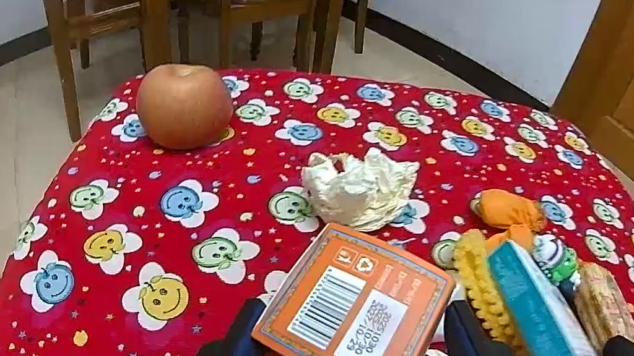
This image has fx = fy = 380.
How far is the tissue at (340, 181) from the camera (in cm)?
24.0
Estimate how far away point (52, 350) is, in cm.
14.1
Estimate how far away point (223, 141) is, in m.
0.287
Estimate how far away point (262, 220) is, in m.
0.236
